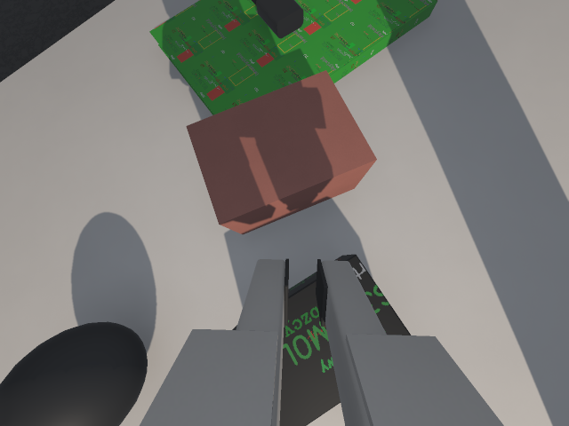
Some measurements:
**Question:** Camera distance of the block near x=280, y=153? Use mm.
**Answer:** Approximately 116mm.

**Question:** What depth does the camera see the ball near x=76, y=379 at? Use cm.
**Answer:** It's roughly 9.5cm from the lens.

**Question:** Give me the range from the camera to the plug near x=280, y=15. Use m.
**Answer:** Roughly 0.165m from the viewpoint.

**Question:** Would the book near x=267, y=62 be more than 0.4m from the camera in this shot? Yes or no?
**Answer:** no

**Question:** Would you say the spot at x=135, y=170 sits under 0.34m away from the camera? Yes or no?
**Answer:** yes

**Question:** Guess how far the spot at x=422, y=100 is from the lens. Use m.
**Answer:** Depth: 0.170m.

